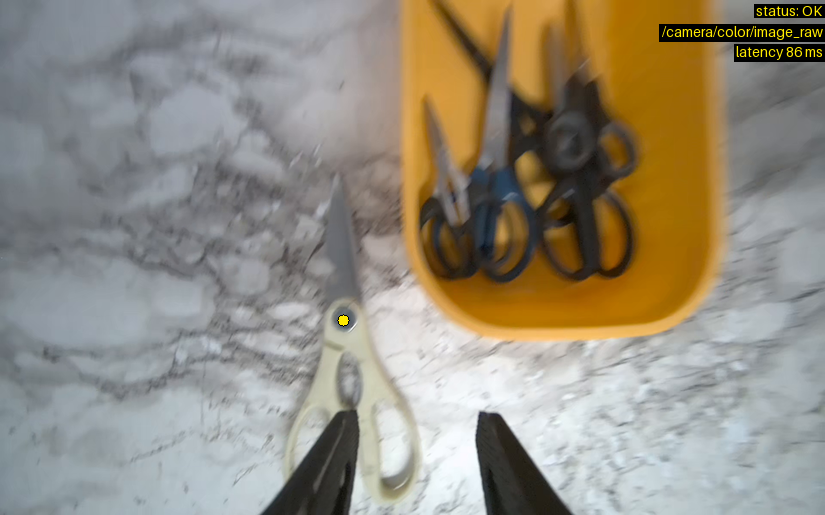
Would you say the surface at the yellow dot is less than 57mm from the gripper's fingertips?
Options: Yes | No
No
